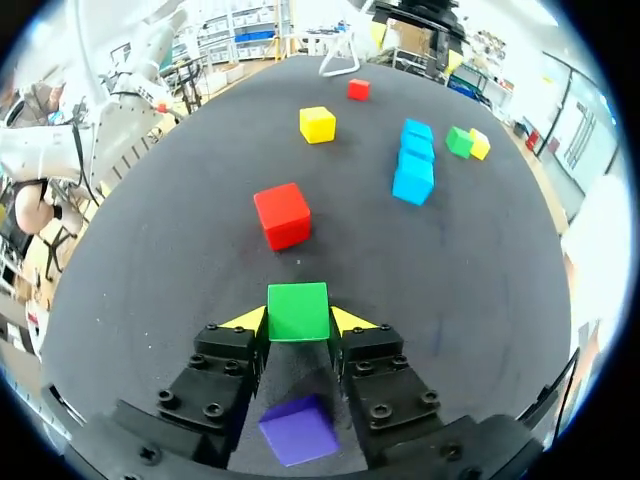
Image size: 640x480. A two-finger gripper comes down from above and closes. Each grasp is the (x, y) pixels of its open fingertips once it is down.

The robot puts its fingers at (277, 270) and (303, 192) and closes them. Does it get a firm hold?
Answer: Yes

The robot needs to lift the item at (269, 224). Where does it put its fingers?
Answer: [[249, 235], [318, 213]]

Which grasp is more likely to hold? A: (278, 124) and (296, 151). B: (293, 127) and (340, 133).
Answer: B

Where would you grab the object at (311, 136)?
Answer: [[294, 134], [336, 127]]

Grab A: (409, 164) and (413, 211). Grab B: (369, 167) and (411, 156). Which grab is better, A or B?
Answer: A

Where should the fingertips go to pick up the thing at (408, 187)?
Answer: [[382, 175], [434, 195]]

